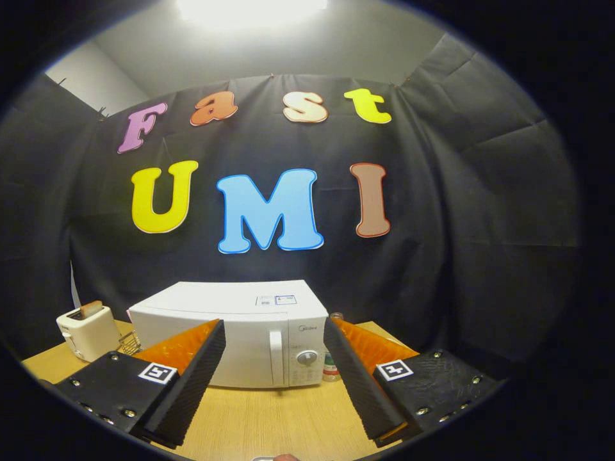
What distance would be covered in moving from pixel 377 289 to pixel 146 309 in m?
0.707

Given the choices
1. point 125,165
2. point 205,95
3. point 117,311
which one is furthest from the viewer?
point 205,95

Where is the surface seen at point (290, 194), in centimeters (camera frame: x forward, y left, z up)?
(69.0, 5.4, 13.6)

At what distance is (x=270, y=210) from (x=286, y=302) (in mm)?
384

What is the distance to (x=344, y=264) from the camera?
2.293 feet

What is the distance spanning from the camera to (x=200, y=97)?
70.3 cm

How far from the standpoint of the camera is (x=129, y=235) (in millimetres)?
587

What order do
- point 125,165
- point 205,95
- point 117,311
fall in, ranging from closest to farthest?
point 117,311
point 125,165
point 205,95

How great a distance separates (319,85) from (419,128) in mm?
512

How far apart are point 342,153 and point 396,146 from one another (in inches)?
10.23

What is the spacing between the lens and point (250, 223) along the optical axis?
2.187 ft

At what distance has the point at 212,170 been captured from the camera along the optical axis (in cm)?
67.2

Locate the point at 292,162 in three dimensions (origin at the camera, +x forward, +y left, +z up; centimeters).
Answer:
(70.6, 4.7, 27.7)

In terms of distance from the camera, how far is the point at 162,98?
2.200ft

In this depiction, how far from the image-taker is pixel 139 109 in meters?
0.641

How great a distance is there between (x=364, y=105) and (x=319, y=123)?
277 millimetres

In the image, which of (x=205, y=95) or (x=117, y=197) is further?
(x=205, y=95)

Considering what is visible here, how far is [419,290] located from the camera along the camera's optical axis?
69.2 cm

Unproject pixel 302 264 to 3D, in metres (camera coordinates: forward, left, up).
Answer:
(0.681, 0.014, -0.126)

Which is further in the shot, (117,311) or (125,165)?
(125,165)

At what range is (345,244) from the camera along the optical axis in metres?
0.703

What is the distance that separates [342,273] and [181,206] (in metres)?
0.624
